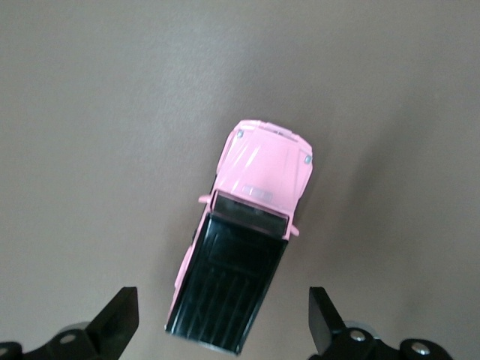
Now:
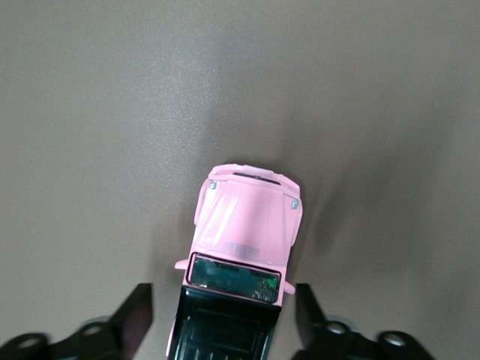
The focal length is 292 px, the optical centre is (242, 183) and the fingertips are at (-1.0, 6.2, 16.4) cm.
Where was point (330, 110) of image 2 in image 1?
[344, 88]
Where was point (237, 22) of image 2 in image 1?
out of view
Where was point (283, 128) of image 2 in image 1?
[303, 98]
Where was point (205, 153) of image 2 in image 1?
[231, 112]
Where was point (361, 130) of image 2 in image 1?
[369, 109]
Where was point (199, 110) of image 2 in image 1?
[231, 72]
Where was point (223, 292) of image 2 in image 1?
[240, 222]
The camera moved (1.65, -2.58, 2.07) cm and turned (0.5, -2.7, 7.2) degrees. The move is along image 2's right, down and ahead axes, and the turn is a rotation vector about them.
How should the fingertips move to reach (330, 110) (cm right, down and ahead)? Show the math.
In image 1: (344, 88)
Lens distortion: small
Without the rotation = (344, 88) rotated by (-0.5, 2.7, -7.2) degrees = (346, 76)
Disparity in y = 76 - 110 = -34 px
Pixels from centre = 76 - 183 = -107 px
Depth = (focal length * move down - pixels from centre * move ahead) / disparity = (292 * (-2.58) - (-107) * 2.07) / (-34) = (-753.36 - (-221.49)) / (-34) = -531.87 / (-34) = 15.6 cm
Right of the camera = (x - centre x) * depth / focal length = (330 - 242) * 15.6 / 292 = 4.7 cm
Down from the camera = (y - centre y) * depth / focal length = (110 - 183) * 15.6 / 292 = -3.9 cm
From the fingertips = (right, down, depth) - fingertips = (4.7, -3.9, 15.6) - (-1.0, 6.2, 16.4) = (5.7, -10.1, -0.8) cm
Would the fingertips close on that exact spot? no
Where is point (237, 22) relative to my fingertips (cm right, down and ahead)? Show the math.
In image 1: out of view, so can't triangulate
Depth: about 14.6 cm
Right of the camera = (x - centre x) * depth / focal length = (237 - 242) * 14.6 / 292 = -0.2 cm
Down from the camera = (y - centre y) * depth / focal length = (22 - 183) * 14.6 / 292 = -8.0 cm
From the fingertips = (right, down, depth) - fingertips = (-0.2, -8.0, 14.6) - (-1.0, 6.2, 16.4) = (0.8, -14.2, -1.8) cm
Would the fingertips close on that exact spot? no
